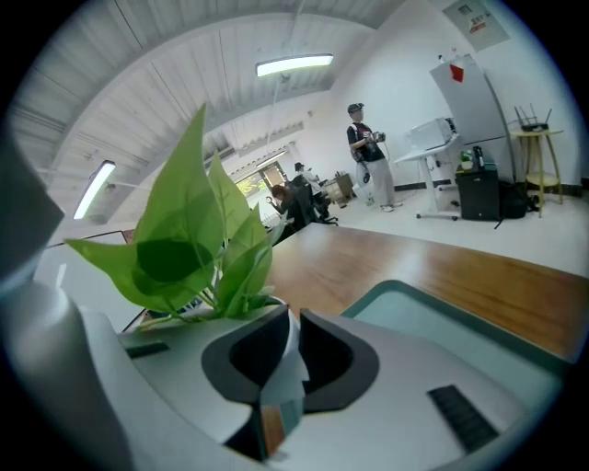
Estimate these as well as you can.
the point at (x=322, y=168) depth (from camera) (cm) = 489
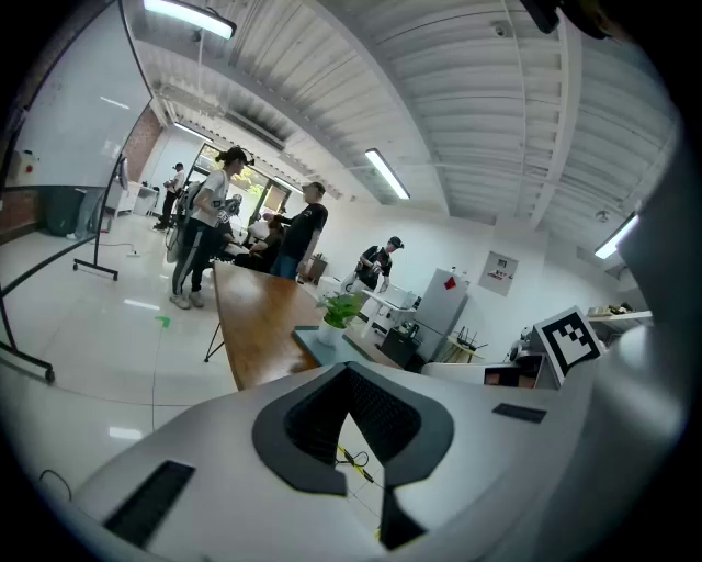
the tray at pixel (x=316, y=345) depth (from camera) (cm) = 57
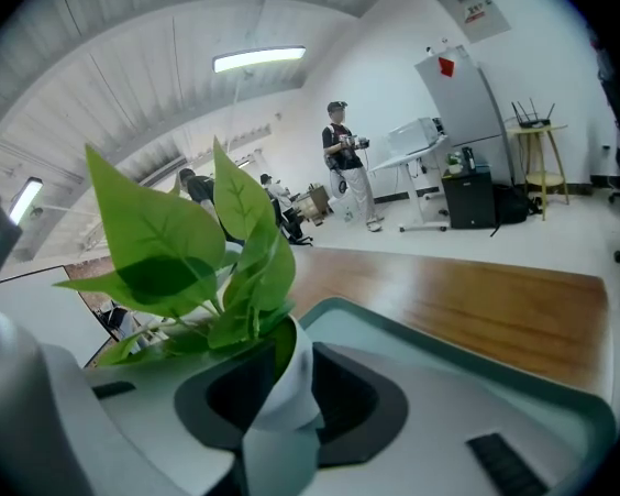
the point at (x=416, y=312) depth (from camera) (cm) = 18
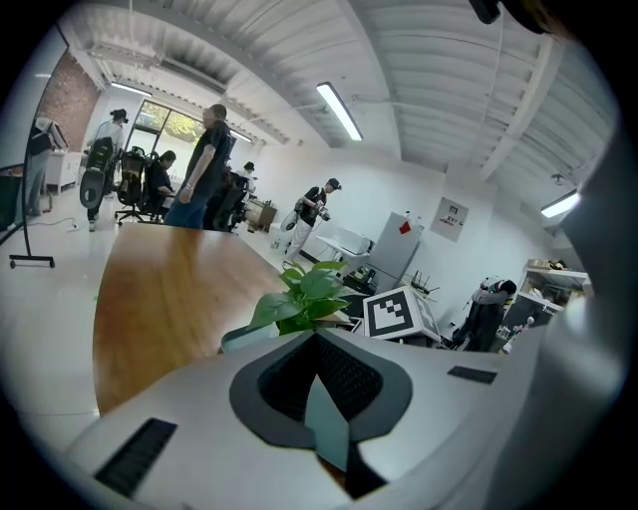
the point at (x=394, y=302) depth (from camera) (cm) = 17
